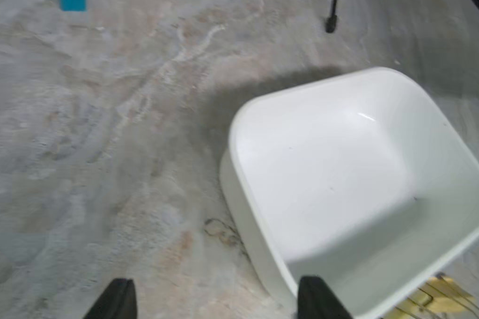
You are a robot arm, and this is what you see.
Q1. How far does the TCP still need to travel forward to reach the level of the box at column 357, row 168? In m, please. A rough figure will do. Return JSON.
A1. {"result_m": 0.21}

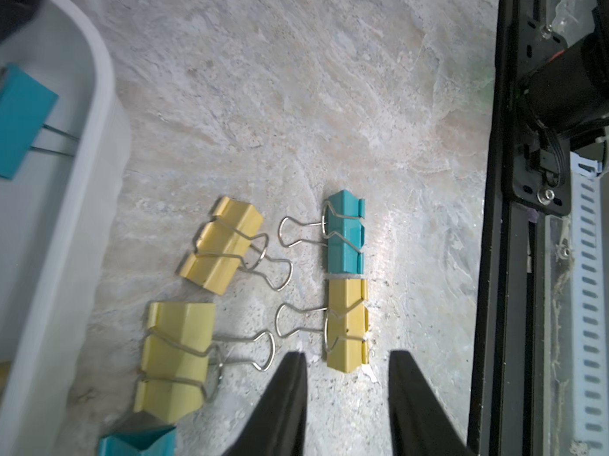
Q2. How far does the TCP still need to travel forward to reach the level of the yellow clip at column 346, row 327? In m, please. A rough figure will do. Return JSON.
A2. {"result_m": 0.06}

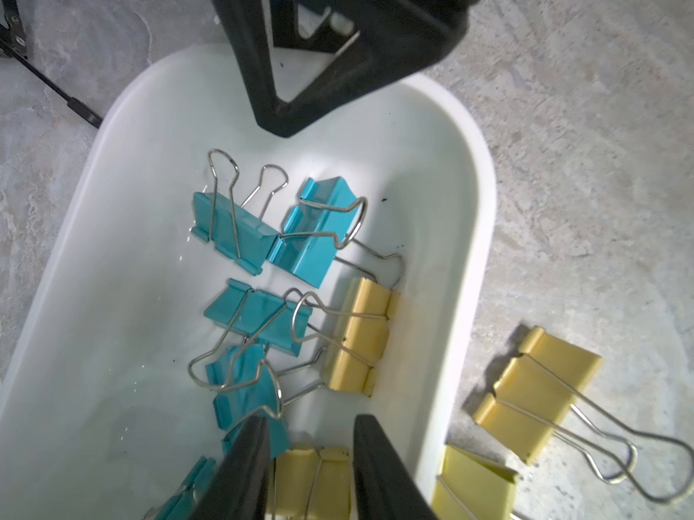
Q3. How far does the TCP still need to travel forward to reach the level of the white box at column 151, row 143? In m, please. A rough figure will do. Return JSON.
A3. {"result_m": 0.09}

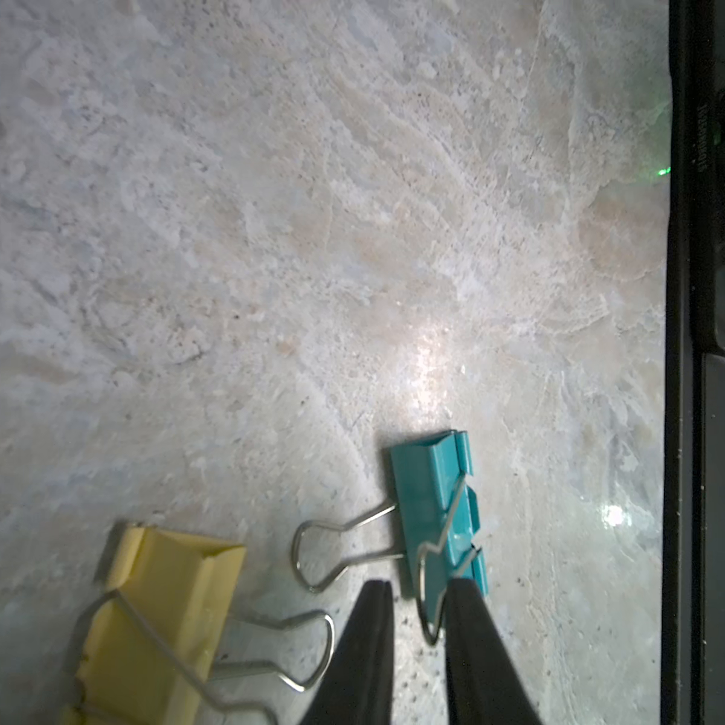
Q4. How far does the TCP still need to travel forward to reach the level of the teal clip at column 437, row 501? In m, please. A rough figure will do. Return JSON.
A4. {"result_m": 0.03}

